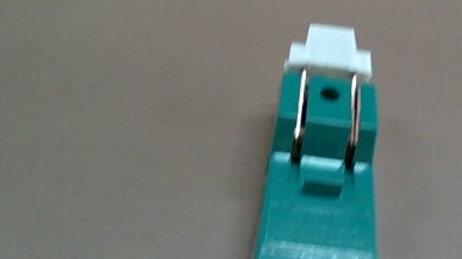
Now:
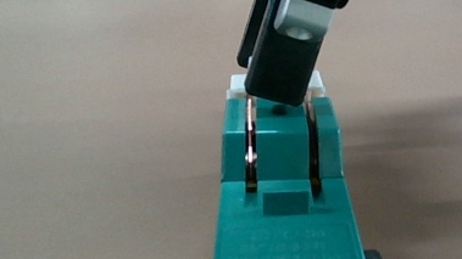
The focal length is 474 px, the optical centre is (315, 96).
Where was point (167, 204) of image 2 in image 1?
[221, 137]
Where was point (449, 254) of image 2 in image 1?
[444, 237]
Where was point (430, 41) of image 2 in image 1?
out of view
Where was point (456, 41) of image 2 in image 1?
out of view
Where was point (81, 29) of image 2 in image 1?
out of view
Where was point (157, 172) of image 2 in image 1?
[214, 100]
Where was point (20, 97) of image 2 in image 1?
out of view
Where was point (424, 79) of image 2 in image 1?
out of view
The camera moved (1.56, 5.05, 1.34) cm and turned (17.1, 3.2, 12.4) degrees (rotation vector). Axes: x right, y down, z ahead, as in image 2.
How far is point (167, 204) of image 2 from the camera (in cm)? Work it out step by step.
Same point in image 1: (221, 137)
Lens distortion: small
With the camera's turn undone = (221, 137) rotated by (-17.1, -3.2, -12.4) degrees = (213, 313)
Parallax in y = 313 - 204 = 109 px
Pixels from centre = 313 - 96 = 217 px
Depth = (focal length * move down - pixels from centre * move ahead) / parallax = (474 * 5.05 - 217 * 1.34) / 109 = (2393.7 - 290.78) / 109 = 2102.92 / 109 = 19.3 cm
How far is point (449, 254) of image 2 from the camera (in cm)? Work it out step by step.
Same point in image 1: (444, 237)
Lens distortion: small
With the camera's turn undone = (444, 237) rotated by (-17.1, -3.2, -12.4) degrees = (479, 372)
Parallax in y = 372 - 254 = 118 px
Pixels from centre = 372 - 96 = 276 px
Depth = (focal length * move down - pixels from centre * move ahead) / parallax = (474 * 5.05 - 276 * 1.34) / 118 = (2393.7 - 369.84) / 118 = 2023.86 / 118 = 17.2 cm
